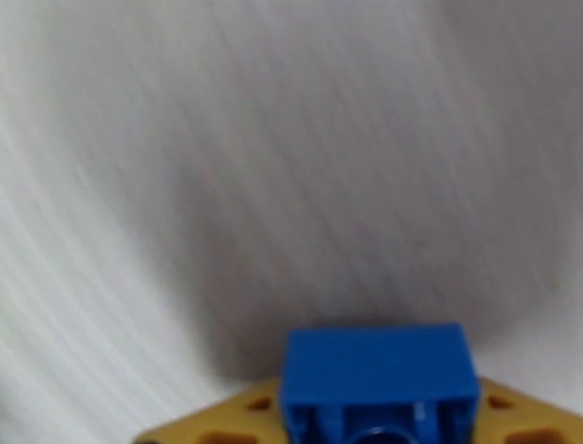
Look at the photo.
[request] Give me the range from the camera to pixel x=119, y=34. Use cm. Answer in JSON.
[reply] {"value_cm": 7.3}
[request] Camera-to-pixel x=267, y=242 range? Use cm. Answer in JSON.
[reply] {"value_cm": 8.8}
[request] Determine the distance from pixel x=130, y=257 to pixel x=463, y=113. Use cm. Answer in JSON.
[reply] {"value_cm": 6.7}
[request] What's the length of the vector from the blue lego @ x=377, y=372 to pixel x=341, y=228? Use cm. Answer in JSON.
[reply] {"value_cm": 2.6}
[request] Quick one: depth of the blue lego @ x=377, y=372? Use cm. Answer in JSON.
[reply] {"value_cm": 7.7}
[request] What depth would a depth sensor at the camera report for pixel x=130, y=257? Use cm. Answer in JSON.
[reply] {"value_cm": 9.0}
